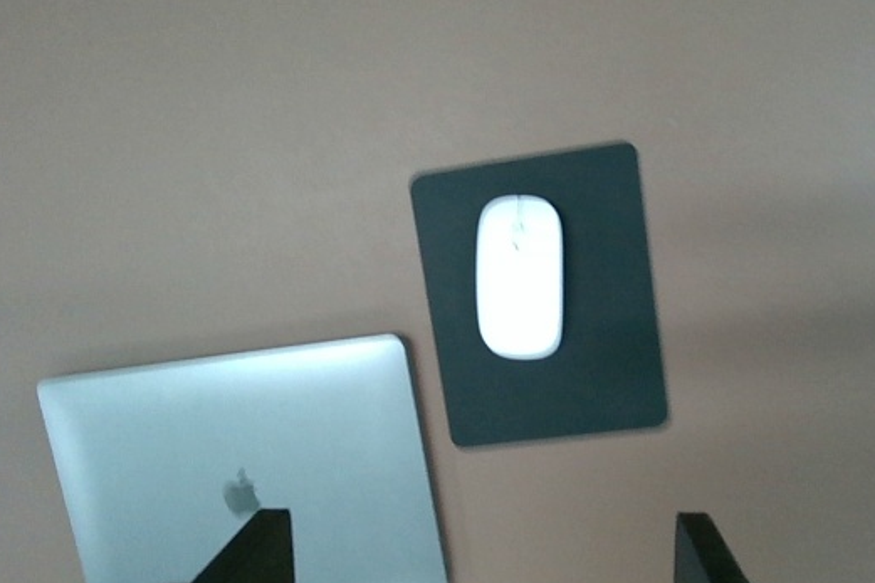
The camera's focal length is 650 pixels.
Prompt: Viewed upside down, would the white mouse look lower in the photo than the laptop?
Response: yes

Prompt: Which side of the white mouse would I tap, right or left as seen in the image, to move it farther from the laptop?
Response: left

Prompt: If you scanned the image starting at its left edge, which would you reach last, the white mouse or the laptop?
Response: the white mouse

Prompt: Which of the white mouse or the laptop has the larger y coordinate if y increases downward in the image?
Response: the laptop

